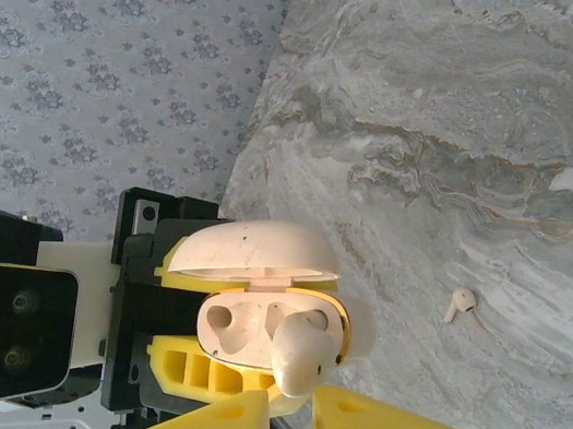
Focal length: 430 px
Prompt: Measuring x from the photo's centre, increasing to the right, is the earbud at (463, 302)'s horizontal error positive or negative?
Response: Positive

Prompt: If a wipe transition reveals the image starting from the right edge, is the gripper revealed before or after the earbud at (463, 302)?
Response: After

